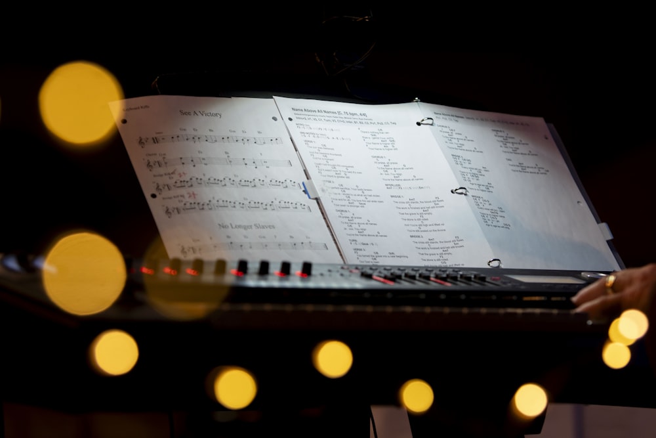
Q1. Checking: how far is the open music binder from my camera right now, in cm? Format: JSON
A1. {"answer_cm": 132}

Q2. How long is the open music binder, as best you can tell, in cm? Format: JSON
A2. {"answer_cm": 61}

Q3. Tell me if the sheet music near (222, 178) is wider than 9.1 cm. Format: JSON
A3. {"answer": true}

